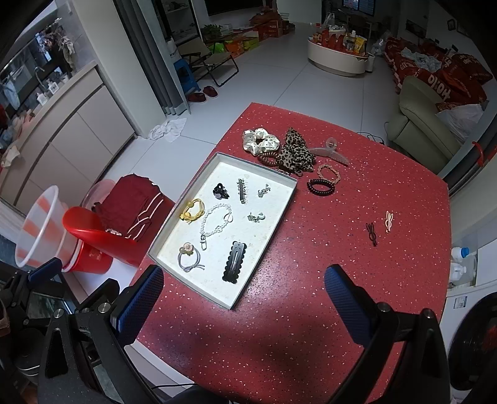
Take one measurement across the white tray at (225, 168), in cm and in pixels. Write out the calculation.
Actual size ≈ 21.5 cm
Opposite edges: (179, 198), (266, 247)
Size in the image = sqrt((266 - 179)^2 + (247 - 198)^2) = 100 px
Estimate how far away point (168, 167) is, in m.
1.251
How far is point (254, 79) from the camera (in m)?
1.641
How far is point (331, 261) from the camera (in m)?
0.342
